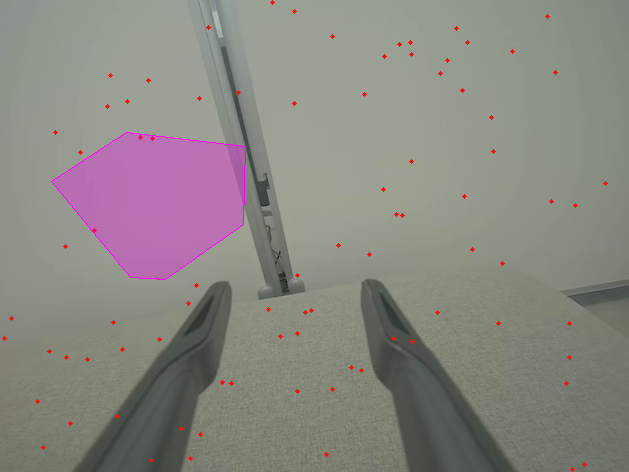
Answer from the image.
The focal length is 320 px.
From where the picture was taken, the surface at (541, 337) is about 32.6 cm away.
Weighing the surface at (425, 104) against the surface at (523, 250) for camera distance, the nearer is the surface at (425, 104).
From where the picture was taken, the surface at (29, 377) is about 37.2 cm away.
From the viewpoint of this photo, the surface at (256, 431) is 25.5 cm away.
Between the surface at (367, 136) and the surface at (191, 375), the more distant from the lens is the surface at (367, 136).
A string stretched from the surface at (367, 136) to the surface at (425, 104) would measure 12.2 cm.
